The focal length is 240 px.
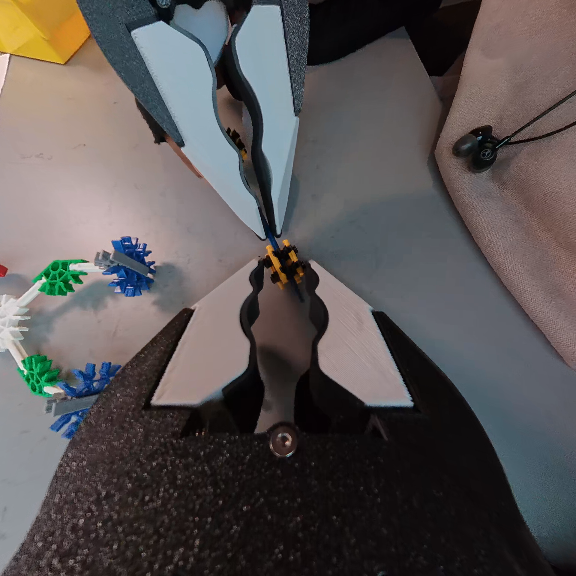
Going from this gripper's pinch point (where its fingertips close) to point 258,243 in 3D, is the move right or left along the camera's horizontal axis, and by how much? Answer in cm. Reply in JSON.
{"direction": "left", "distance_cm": 2.1}

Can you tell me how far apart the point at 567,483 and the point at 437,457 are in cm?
13.1

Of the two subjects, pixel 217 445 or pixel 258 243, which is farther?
pixel 258 243

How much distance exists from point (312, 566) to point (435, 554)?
20 mm

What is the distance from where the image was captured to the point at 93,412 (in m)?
0.06

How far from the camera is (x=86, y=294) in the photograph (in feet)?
0.57

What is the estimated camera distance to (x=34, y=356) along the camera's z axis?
15.2 centimetres

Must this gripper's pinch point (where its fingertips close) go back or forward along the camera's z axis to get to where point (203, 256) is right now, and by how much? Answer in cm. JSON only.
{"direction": "forward", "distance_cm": 2.2}

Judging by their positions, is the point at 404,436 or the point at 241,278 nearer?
the point at 404,436

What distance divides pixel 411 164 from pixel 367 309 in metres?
0.14

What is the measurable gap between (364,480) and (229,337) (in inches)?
2.14

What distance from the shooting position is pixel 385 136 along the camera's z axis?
0.19m

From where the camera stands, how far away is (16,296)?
7.05 inches

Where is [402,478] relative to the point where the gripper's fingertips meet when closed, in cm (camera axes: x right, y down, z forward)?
(2.2, 5.1, -10.6)

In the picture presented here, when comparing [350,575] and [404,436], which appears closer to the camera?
[350,575]

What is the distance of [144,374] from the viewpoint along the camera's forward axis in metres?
0.07

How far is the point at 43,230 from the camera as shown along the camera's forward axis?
196 millimetres

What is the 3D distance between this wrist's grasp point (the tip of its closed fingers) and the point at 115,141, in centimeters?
20.6

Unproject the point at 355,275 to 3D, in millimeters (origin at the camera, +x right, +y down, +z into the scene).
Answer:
(44, -8, 159)

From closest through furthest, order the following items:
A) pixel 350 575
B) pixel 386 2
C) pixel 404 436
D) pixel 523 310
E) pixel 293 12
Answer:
pixel 350 575 < pixel 404 436 < pixel 293 12 < pixel 523 310 < pixel 386 2

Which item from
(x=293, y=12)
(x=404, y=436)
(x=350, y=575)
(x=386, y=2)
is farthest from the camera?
(x=386, y=2)

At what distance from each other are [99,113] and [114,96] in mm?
23

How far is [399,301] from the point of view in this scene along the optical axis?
0.15 meters

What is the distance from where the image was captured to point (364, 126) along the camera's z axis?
19.6 cm

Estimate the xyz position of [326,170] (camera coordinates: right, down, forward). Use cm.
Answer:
(3.0, -9.0, 18.6)

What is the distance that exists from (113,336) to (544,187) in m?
0.27

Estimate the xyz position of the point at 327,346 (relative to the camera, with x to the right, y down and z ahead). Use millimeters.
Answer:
(13, 19, 80)
